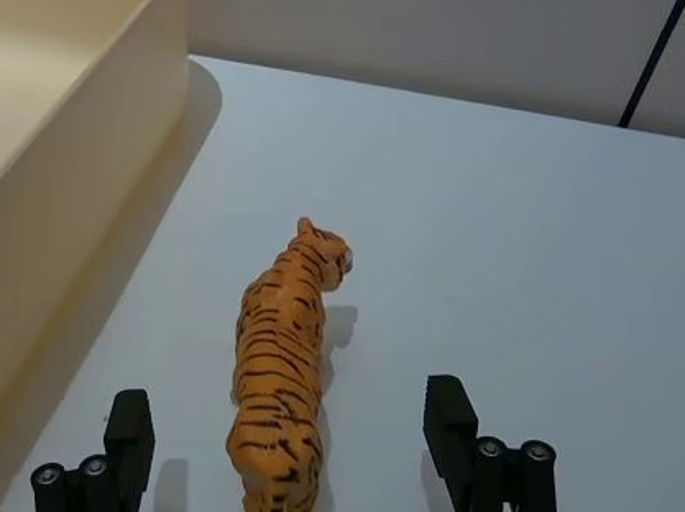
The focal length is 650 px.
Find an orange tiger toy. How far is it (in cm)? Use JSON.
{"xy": [271, 442], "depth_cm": 15.5}
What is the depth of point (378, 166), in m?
0.300
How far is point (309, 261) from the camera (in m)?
0.193
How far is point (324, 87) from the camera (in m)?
0.338
